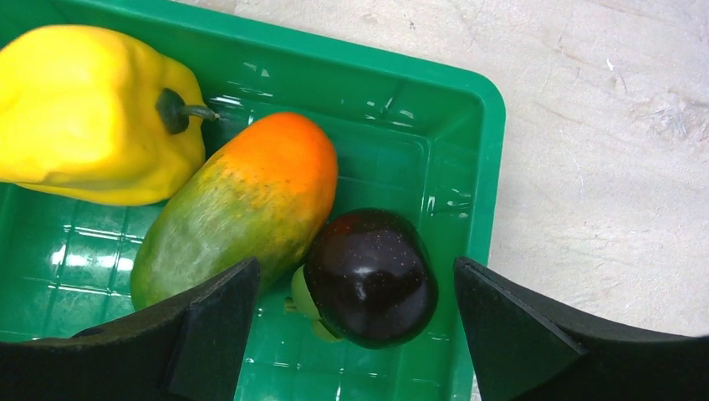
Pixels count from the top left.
**Question:** Hauling the yellow pepper @ (92, 117) over to the purple eggplant, which side of the yellow pepper @ (92, 117) is the trailing side, right or left?
**Answer:** left

**Question:** From the camera's view, which side of the purple eggplant faces away from the yellow pepper @ (92, 117), right or left, so a sideways reach there won't hit the yellow pepper @ (92, 117)?
**Answer:** right

**Question:** Suppose the green-orange pepper @ (242, 209) is slid to the right in the camera's view while the gripper stays still. Relative to the gripper, is the green-orange pepper @ (242, 209) moving away from it or toward it?
**Answer:** toward it

